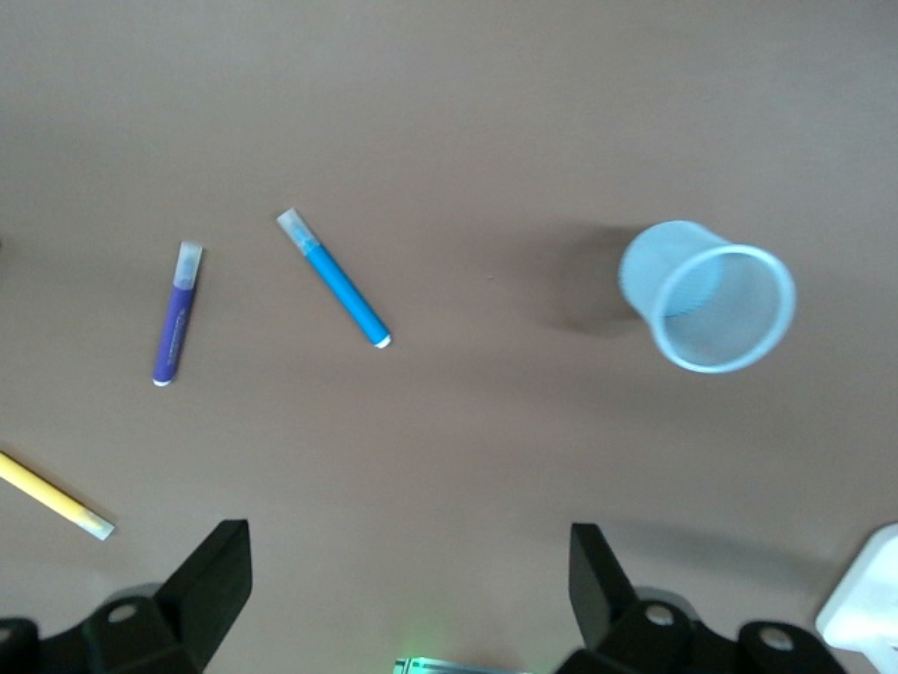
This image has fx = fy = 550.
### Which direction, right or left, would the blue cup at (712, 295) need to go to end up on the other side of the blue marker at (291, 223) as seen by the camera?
left

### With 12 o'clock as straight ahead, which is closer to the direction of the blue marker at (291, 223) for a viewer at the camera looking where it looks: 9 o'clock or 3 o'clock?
9 o'clock

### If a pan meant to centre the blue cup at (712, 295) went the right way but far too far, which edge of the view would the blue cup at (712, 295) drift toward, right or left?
left

